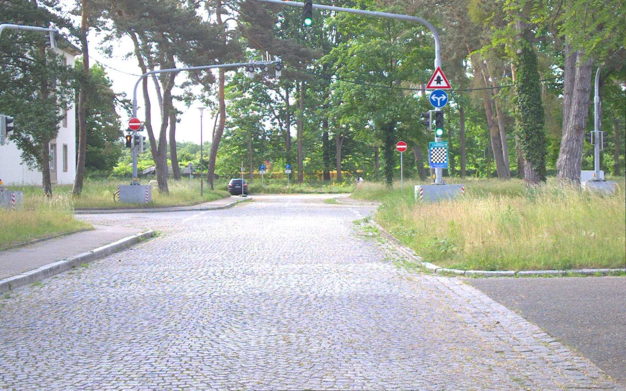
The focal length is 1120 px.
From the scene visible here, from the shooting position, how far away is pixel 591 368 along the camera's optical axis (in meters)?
9.16

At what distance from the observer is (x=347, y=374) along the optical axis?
848cm

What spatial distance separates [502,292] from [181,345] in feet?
20.2

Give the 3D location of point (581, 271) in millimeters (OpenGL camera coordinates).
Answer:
(4061, -1192, -16758)

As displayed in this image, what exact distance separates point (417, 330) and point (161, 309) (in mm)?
3253

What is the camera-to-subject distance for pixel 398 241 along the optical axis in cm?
2639

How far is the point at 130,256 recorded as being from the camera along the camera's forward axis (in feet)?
71.7

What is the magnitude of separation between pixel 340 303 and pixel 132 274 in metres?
5.31

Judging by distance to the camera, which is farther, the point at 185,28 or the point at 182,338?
the point at 185,28

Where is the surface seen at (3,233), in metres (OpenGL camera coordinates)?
(-6.08, -0.82, -22.07)

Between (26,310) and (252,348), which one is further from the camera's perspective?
(26,310)

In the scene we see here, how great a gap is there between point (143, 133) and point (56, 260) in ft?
127

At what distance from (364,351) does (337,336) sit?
92cm

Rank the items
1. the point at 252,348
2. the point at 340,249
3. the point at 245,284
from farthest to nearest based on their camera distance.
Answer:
the point at 340,249 → the point at 245,284 → the point at 252,348

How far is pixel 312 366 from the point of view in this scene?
8.78m

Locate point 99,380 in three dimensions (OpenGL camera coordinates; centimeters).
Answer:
(-156, -139, -824)

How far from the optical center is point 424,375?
8.52m

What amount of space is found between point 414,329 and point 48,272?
7.86 metres

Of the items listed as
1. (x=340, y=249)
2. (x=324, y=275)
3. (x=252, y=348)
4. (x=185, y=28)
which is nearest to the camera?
(x=252, y=348)

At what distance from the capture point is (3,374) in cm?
869

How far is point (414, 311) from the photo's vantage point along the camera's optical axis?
1236 cm

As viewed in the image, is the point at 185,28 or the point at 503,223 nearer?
the point at 503,223

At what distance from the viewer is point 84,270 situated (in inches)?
742
